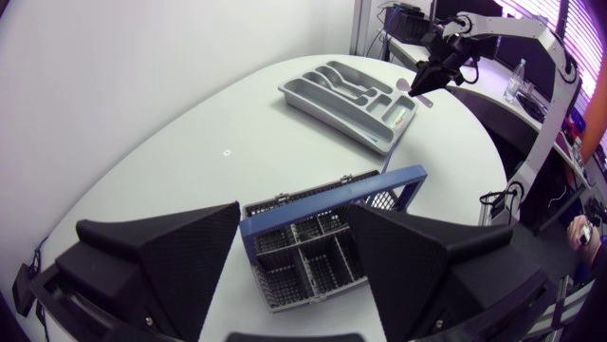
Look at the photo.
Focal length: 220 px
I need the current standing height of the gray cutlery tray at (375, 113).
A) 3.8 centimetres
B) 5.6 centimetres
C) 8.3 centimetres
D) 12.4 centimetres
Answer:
B) 5.6 centimetres
